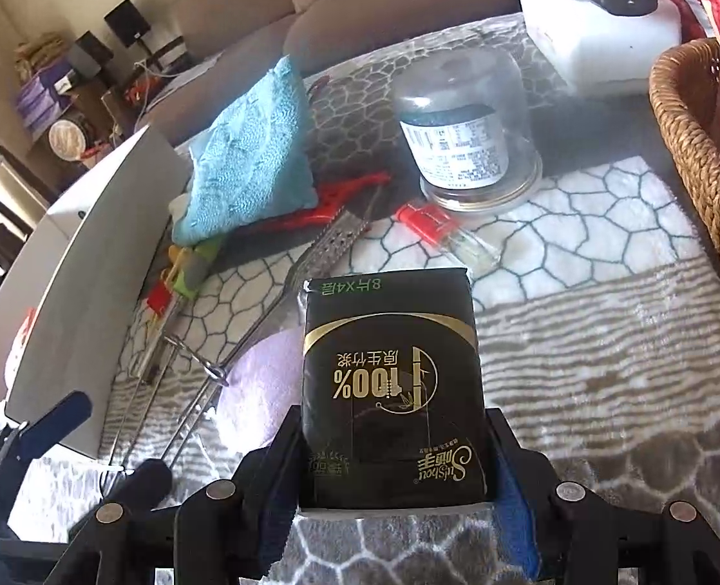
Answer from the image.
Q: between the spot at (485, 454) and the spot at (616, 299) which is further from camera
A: The spot at (616, 299), by depth.
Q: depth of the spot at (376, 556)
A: Approximately 6.1 inches.
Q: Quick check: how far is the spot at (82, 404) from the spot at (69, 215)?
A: My estimate is 21.1 inches.
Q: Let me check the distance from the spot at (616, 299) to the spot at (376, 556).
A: Estimated: 7.0 inches.
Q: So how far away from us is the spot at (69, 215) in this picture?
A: That's 21.5 inches.
